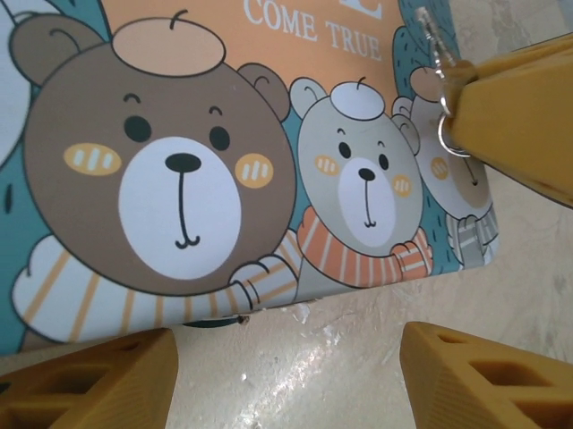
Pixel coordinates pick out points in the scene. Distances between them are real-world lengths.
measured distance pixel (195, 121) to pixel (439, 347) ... 69 millimeters
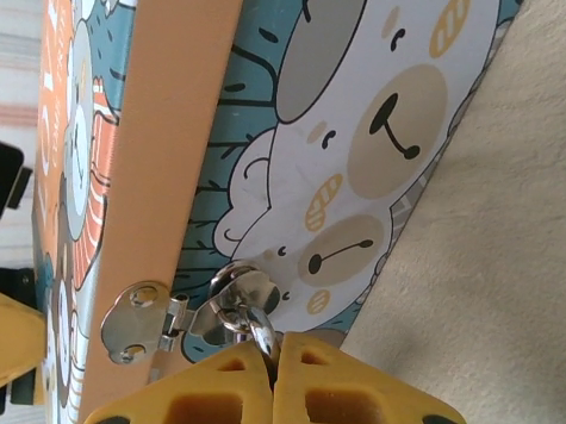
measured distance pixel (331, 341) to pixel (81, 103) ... 92 millimeters
